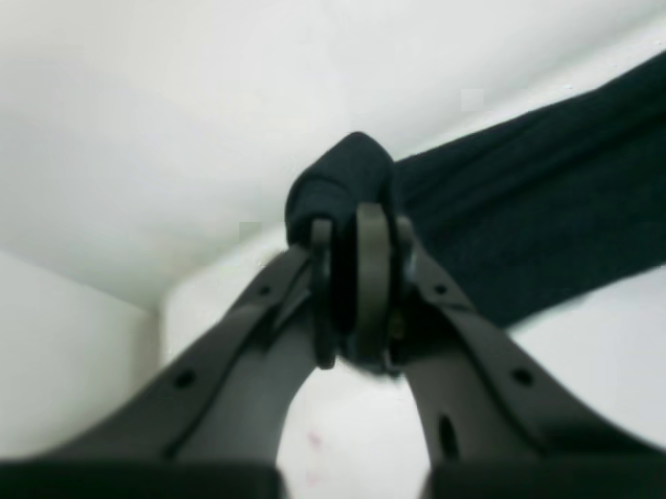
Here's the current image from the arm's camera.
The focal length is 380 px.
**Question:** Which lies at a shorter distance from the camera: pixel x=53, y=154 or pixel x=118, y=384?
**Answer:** pixel x=53, y=154

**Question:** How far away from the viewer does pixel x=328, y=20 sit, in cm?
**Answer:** 44.6 centimeters

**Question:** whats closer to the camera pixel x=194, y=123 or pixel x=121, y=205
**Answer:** pixel x=194, y=123

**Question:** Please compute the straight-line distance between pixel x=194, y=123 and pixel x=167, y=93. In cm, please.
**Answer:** 5.0 centimeters

